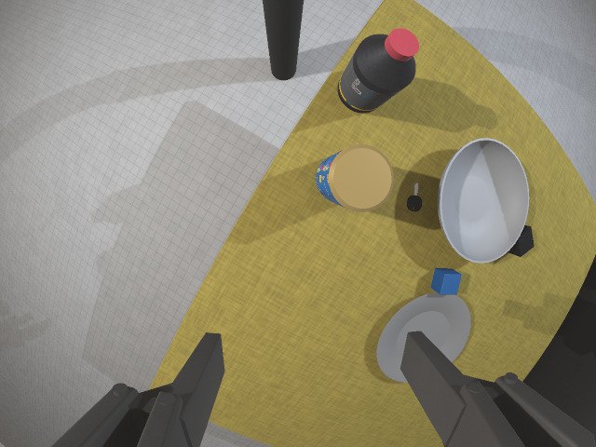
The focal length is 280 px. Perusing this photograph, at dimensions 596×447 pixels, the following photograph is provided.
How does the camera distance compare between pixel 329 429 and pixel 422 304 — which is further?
pixel 329 429

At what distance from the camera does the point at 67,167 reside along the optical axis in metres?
0.92

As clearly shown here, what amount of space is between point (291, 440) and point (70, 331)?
1285mm

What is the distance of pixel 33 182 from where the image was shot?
91.4cm

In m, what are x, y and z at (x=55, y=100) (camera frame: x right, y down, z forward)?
(-1.104, -0.561, 0.864)

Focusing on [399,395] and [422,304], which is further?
[399,395]

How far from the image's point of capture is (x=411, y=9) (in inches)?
13.50

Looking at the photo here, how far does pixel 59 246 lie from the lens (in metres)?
0.97

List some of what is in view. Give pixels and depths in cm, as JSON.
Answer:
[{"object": "bottle", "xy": [378, 70], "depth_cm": 24.2}, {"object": "block", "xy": [523, 242], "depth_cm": 37.0}, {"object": "can", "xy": [356, 178], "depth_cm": 26.1}, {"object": "plate", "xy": [429, 318], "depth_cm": 41.9}, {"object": "bowl", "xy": [483, 200], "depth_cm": 39.2}, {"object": "cube", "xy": [446, 281], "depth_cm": 37.8}]

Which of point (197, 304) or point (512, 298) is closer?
point (197, 304)

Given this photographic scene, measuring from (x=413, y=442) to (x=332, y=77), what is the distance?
0.76 meters

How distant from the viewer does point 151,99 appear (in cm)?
90.2

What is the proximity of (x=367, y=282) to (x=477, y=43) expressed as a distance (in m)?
1.25

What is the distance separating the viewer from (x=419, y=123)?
14.71 inches

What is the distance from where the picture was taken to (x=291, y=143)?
1.219 ft

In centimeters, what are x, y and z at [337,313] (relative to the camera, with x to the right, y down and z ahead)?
(6.0, 13.7, 41.2)

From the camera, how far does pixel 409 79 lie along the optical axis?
0.25 m

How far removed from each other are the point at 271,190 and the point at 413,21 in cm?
35.6
